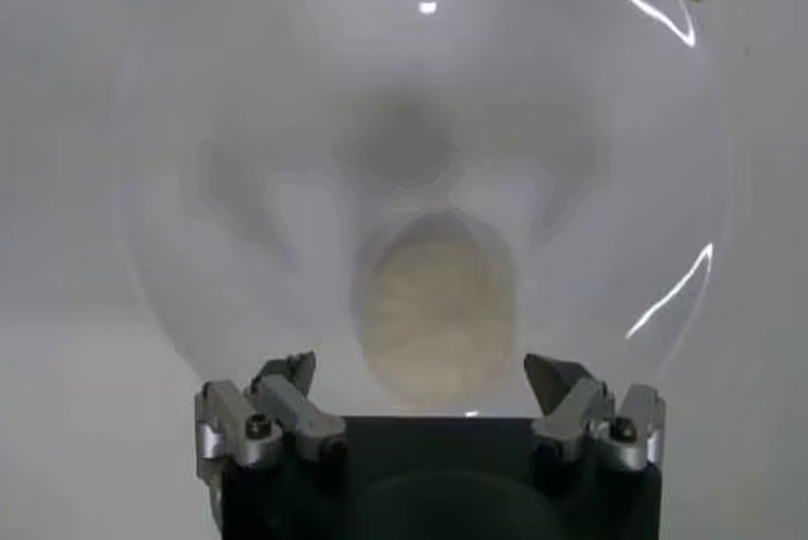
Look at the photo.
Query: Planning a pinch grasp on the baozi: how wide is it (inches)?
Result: Around 3.3 inches.
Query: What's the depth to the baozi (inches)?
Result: Around 11.6 inches.
